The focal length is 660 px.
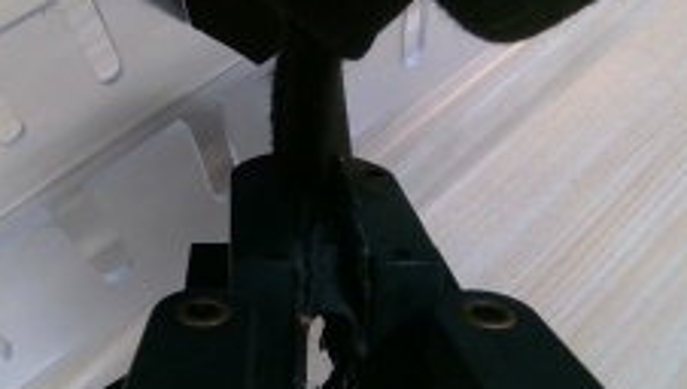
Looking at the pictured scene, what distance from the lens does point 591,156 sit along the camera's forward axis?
245mm

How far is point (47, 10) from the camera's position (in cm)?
17.8

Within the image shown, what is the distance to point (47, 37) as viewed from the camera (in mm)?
183

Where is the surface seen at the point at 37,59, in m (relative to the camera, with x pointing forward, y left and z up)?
(0.185, 0.091, 0.040)

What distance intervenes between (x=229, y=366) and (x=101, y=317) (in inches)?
5.37

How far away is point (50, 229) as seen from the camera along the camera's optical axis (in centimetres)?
13.5

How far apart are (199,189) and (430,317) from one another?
4.23 inches

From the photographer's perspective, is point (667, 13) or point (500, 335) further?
point (667, 13)

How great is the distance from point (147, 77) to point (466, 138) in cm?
11.7

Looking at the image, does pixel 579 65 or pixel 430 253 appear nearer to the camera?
pixel 430 253

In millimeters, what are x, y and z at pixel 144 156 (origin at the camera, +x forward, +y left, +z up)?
(148, 46, 9)

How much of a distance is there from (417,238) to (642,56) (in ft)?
0.735

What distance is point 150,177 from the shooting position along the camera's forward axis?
0.156m

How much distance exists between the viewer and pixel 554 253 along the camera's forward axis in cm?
22.2

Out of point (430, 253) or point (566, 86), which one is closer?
point (430, 253)

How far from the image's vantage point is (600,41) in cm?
27.9

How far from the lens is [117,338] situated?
0.196m

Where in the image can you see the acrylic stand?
[4, 192]
